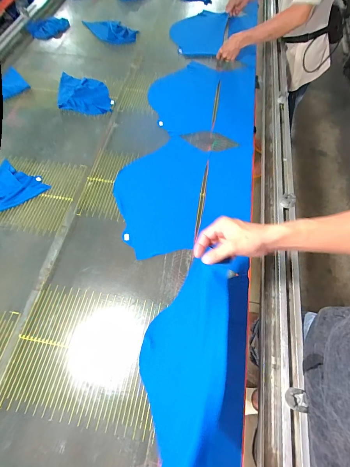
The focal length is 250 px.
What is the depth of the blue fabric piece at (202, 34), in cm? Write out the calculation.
Opposite edges: (169, 33), (224, 33)
True span ≈ 30.8 cm
Span in pixels = 224 - 169 = 55 px
Distance = focal length · true span / span in pixels = 250 · 30.8 / 55 = 140.0 cm
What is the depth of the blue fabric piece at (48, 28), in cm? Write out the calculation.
Opposite edges: (27, 32), (69, 23)
True span ≈ 22.6 cm
Span in pixels = √((69 - 27)² + (32 - 23)²) = 43 px
Distance = focal length · true span / span in pixels = 250 · 22.6 / 43 = 131.4 cm
